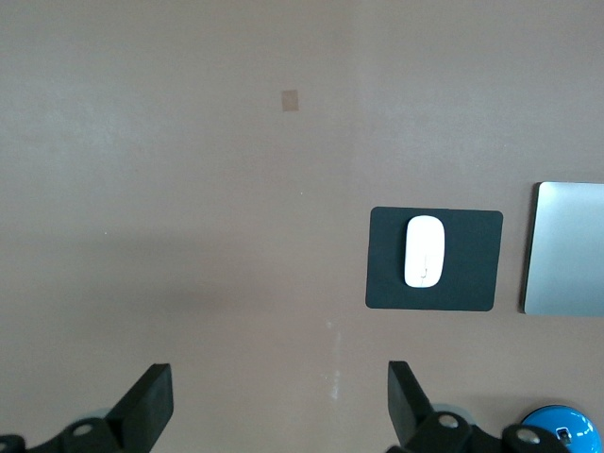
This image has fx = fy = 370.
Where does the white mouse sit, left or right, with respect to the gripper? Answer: right
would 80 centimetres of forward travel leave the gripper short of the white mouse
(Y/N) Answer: N
